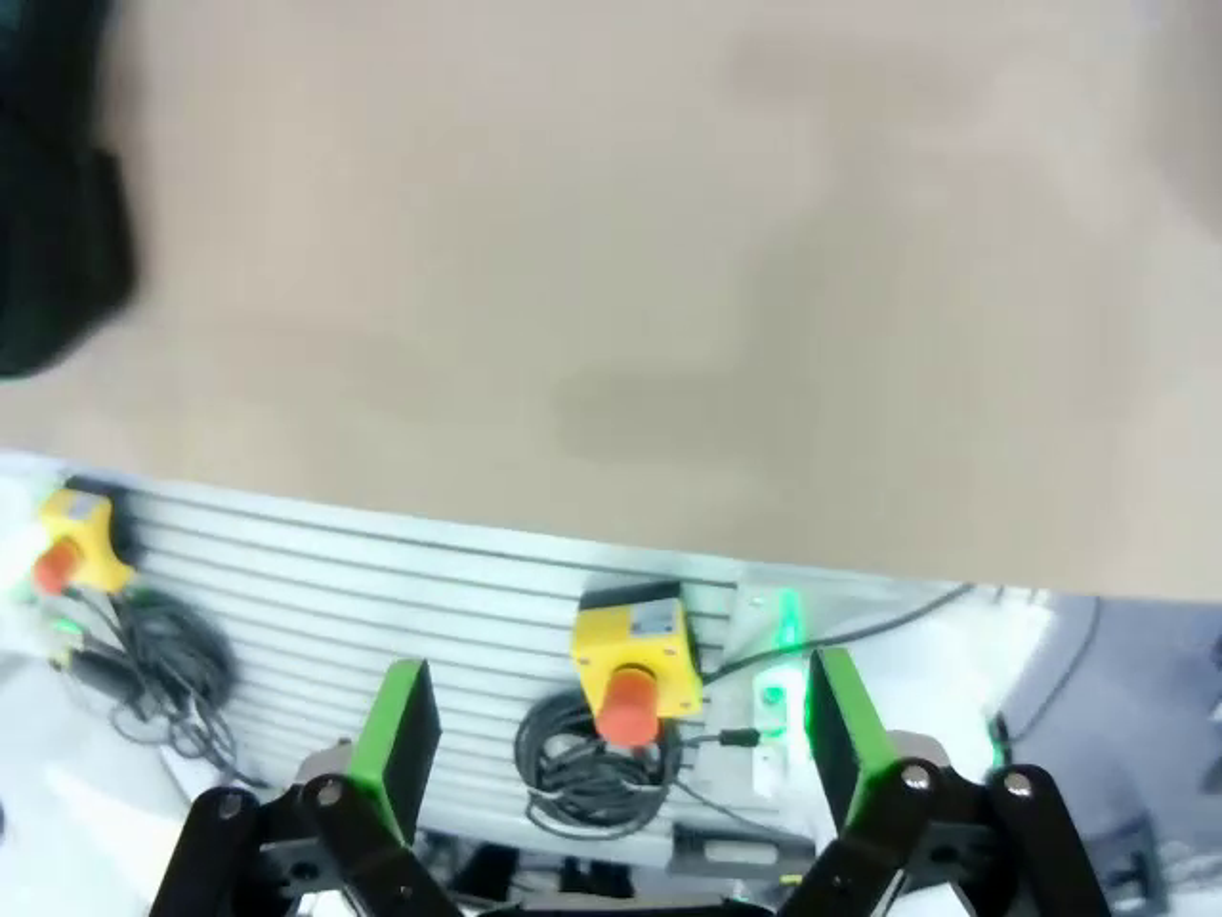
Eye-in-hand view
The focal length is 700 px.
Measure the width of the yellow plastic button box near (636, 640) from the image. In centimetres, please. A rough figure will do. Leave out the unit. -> 8
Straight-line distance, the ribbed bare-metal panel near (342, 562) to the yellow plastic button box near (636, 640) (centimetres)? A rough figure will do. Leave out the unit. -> 23
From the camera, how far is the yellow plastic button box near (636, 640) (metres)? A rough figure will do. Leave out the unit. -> 0.43
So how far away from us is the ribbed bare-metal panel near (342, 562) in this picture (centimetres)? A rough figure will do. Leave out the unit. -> 50
